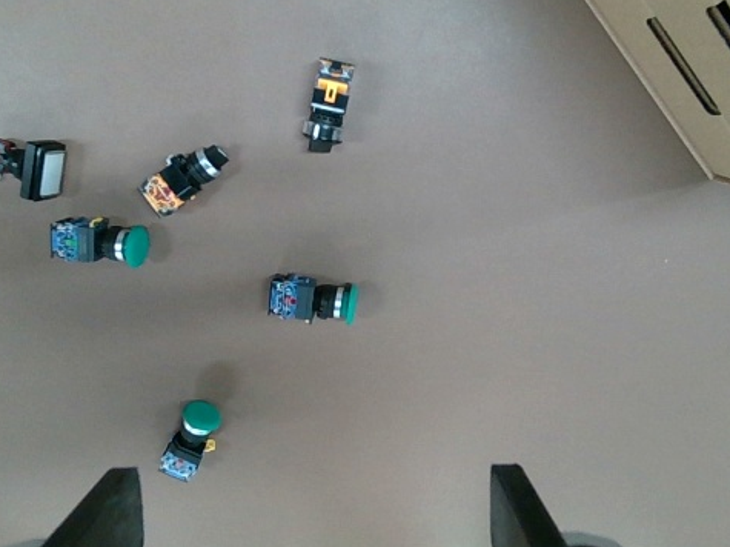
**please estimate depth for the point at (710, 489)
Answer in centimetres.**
63.0 centimetres

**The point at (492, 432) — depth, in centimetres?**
60.9 centimetres

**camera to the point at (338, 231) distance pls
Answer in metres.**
0.544 metres

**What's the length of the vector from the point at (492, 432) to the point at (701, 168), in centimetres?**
31.6 centimetres

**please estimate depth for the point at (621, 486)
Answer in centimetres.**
62.9 centimetres

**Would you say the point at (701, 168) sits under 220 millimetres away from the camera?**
no

